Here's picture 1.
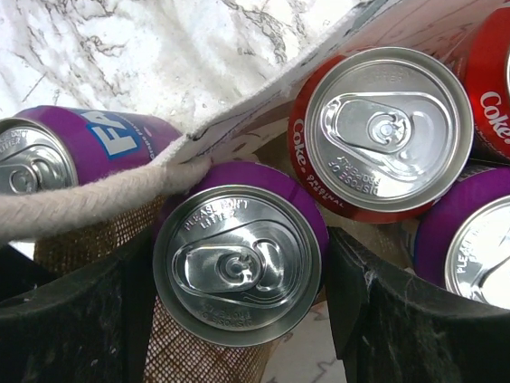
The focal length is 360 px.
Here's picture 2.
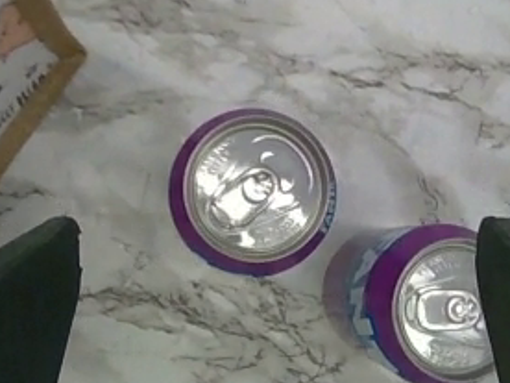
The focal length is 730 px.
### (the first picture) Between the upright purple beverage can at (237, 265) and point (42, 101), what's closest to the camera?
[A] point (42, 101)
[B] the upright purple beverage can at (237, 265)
B

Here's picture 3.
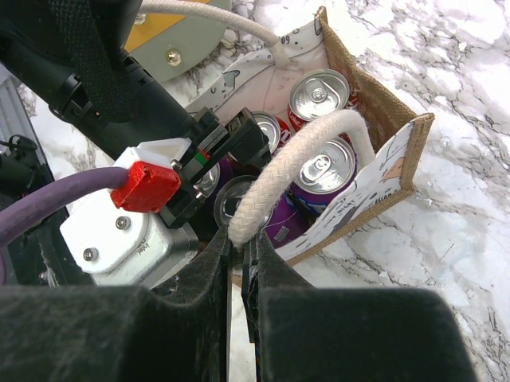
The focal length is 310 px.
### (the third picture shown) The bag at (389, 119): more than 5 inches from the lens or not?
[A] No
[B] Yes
B

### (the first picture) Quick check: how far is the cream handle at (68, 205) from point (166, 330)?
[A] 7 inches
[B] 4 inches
B

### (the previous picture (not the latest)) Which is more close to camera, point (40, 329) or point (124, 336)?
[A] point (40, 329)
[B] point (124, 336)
A

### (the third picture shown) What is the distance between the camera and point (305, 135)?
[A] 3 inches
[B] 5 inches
B

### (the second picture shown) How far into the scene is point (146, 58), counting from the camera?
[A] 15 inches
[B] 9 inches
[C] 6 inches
A

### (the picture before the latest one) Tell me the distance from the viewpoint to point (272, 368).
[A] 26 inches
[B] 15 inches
B

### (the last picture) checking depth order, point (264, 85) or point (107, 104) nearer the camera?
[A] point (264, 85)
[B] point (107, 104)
B

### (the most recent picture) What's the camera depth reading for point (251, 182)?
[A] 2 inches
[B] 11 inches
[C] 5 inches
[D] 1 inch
B

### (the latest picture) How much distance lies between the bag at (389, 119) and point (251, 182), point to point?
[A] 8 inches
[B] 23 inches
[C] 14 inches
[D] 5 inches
D

